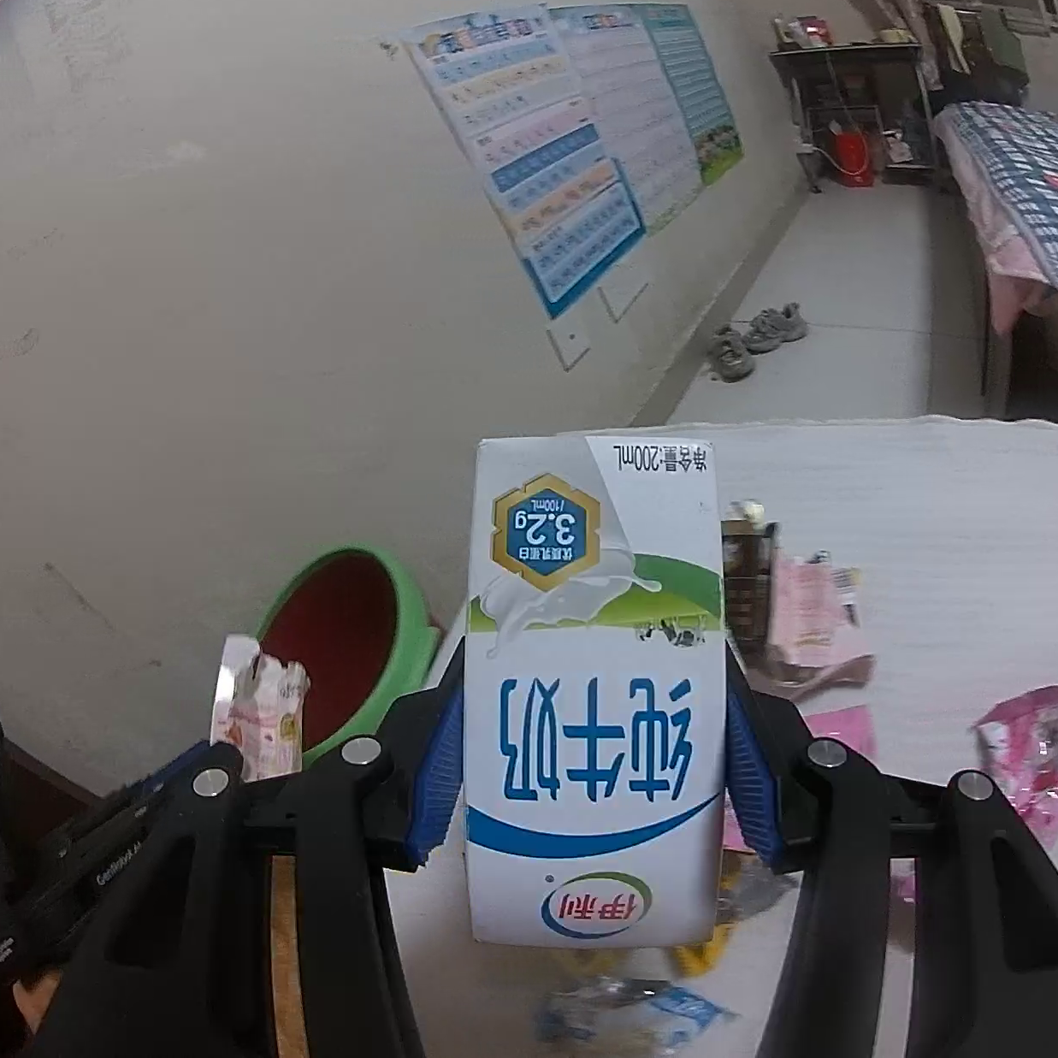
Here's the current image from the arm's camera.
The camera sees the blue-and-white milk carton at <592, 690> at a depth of 9.1 cm.
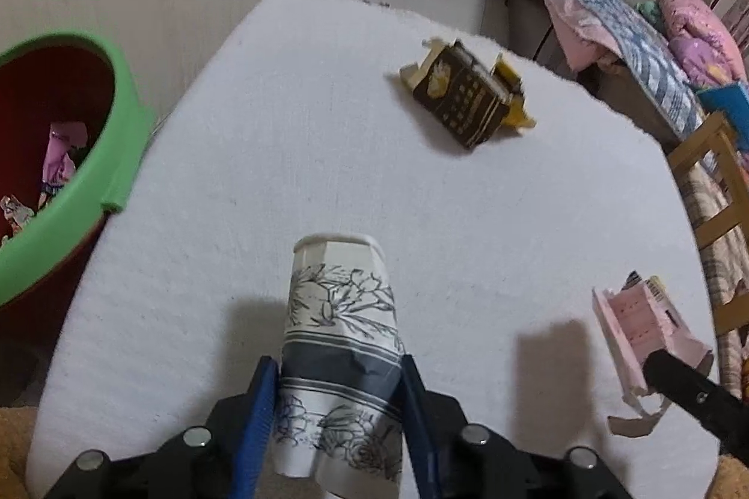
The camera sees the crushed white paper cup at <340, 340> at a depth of 11.3 cm.
